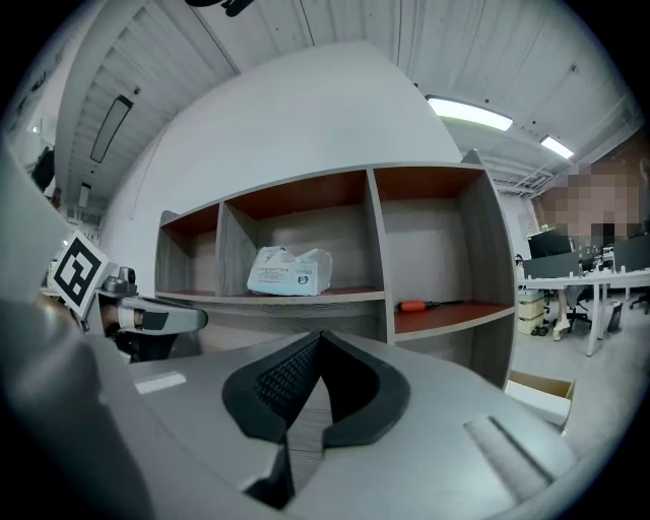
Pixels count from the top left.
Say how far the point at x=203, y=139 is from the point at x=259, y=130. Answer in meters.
roughly 0.406 m
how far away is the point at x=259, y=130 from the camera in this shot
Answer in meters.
roughly 0.474 m
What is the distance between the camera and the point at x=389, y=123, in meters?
roughly 0.384 m
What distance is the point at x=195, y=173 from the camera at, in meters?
roughly 0.517 m
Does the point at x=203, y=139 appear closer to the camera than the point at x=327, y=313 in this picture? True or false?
false
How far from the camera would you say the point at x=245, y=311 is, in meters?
roughly 0.384 m
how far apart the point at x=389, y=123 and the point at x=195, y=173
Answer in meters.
roughly 0.807 m
